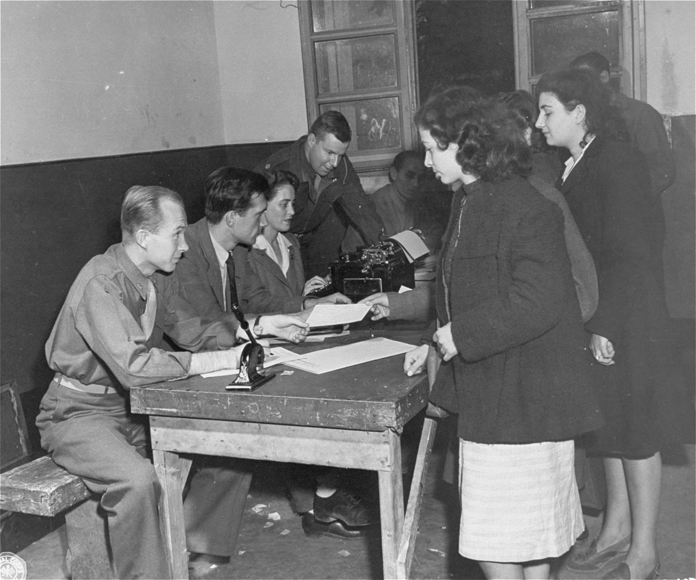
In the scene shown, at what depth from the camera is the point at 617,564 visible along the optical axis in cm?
286

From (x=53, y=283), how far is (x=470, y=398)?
2534 mm

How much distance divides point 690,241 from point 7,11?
4.28 meters

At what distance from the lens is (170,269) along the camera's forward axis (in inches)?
108

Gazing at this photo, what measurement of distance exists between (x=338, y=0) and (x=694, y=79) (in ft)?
8.48

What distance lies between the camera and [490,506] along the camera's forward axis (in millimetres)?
1979

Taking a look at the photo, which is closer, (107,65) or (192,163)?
(107,65)

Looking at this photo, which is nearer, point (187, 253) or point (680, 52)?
point (187, 253)

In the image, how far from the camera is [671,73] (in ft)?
16.5

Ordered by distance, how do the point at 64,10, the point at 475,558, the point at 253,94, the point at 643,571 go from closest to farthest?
the point at 475,558, the point at 643,571, the point at 64,10, the point at 253,94

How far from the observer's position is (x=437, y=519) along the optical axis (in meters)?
3.45

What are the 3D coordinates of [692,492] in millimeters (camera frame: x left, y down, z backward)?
(-1600, 942, -3553)

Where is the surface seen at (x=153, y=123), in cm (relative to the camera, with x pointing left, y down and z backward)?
(122, -105, -480)

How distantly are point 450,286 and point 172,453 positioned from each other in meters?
1.08

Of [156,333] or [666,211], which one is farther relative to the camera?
[666,211]

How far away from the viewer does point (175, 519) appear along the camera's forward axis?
255 centimetres

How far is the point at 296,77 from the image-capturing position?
5977mm

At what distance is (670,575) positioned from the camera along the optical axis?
2828mm

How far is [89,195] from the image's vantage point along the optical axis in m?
4.07

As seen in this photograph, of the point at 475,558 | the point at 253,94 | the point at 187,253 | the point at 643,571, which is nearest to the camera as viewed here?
the point at 475,558

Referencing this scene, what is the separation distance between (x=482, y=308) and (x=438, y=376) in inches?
11.8

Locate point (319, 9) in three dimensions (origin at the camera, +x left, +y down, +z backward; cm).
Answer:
(22, -214, -583)

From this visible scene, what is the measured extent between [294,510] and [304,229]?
6.14 ft
